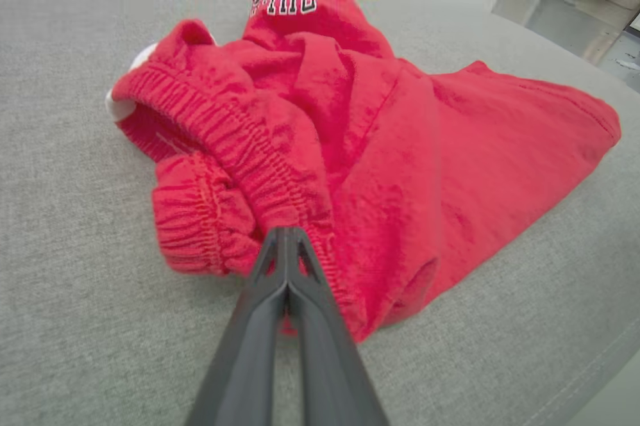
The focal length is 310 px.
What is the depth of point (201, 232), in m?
0.10
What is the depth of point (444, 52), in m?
0.30
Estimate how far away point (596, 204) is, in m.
0.21
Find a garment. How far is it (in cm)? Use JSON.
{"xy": [295, 127], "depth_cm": 12.2}
